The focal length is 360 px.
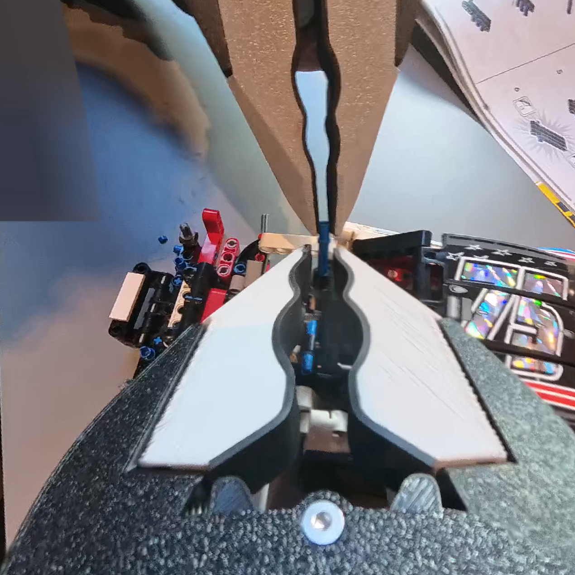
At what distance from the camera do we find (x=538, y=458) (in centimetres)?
6.0

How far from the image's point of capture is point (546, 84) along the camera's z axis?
285mm

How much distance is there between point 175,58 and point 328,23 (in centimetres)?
21.0

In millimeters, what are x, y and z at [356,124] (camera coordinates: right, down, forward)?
(26, -60, 133)

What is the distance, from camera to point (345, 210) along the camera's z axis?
145 millimetres

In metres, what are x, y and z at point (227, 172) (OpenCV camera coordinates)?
(-0.038, -0.077, 0.248)

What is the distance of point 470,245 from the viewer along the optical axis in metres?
0.146

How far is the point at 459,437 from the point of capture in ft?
0.212

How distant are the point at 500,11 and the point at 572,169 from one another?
147 mm

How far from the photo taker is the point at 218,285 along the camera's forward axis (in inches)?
7.20

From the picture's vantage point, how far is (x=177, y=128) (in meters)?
0.262

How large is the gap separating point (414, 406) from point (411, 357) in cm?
1.4

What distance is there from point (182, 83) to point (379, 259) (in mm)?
217

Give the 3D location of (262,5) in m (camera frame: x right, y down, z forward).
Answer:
(-0.007, -0.094, 0.124)

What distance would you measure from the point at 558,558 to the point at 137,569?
57 mm

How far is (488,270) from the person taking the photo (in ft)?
0.464

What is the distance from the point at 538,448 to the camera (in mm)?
61

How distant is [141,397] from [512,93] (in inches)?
13.61
